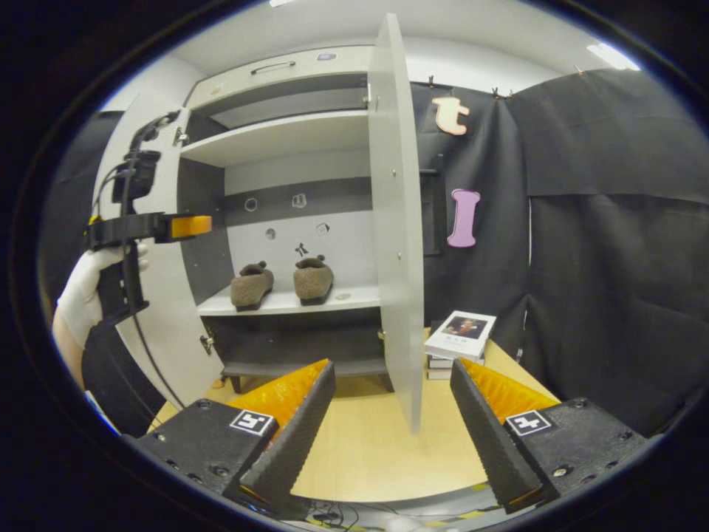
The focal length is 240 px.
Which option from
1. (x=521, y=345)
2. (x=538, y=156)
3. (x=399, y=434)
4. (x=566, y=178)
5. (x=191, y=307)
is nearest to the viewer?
(x=399, y=434)

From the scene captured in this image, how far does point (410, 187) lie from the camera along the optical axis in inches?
7.61

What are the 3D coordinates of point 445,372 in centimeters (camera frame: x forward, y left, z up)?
(57.6, -25.2, -34.8)

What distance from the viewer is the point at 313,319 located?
0.768 meters

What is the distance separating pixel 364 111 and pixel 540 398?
1.869ft

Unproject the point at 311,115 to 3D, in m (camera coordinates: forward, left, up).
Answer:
(0.408, 0.110, 0.368)

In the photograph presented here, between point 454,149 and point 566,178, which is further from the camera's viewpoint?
point 454,149

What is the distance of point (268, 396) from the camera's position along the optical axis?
96 millimetres

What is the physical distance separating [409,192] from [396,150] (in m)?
0.055

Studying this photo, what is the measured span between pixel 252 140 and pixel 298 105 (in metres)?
0.232

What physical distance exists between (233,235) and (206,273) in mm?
200

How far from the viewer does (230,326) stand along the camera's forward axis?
64.0 cm

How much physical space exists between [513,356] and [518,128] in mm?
1457

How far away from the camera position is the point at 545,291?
2.718ft

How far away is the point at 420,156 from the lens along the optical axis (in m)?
0.919

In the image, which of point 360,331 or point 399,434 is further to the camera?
point 360,331

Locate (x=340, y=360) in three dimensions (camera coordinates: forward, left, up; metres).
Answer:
(0.561, 0.042, -0.272)

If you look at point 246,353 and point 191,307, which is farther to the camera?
point 246,353

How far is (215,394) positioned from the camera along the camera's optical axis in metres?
0.538

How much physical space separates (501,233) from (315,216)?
2.697 feet

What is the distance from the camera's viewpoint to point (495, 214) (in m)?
0.913

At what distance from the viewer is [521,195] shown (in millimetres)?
864

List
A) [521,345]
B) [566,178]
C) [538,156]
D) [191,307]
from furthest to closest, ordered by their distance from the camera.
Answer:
[521,345], [538,156], [566,178], [191,307]
